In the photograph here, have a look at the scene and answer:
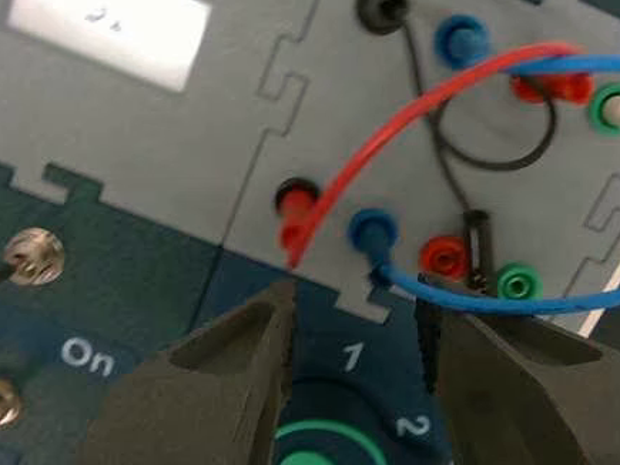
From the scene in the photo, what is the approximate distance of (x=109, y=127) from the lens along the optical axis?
16.5 centimetres

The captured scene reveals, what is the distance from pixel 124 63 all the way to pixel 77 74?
13 millimetres

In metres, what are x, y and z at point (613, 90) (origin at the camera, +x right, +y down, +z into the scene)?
(0.079, -0.037, 0.153)

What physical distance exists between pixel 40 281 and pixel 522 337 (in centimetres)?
13.7

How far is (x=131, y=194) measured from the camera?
0.171 meters

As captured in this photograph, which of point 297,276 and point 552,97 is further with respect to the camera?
point 297,276

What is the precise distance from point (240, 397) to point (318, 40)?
0.102 meters

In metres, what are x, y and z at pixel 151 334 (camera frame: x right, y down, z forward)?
(-0.048, 0.030, 0.186)

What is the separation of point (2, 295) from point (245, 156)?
8.6 cm

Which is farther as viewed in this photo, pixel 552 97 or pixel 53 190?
pixel 53 190

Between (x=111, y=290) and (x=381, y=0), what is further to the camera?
(x=111, y=290)

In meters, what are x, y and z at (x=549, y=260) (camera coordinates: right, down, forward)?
(0.069, 0.008, 0.174)

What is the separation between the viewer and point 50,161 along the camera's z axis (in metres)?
0.169

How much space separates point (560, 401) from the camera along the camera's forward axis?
0.079 m

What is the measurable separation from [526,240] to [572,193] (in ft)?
0.060

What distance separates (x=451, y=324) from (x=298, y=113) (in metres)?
0.072

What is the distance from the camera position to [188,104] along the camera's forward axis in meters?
0.162

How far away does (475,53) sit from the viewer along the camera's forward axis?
150mm

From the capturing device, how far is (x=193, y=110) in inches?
6.39

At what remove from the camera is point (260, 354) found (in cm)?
9.7

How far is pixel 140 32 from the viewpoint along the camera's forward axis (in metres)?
0.156
